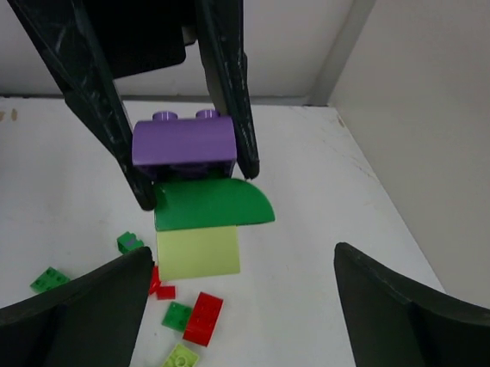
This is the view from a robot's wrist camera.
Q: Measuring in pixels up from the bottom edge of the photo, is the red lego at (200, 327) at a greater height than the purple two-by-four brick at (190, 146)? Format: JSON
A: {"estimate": "no"}
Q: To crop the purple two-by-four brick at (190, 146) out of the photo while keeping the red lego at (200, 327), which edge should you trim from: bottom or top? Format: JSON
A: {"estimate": "top"}
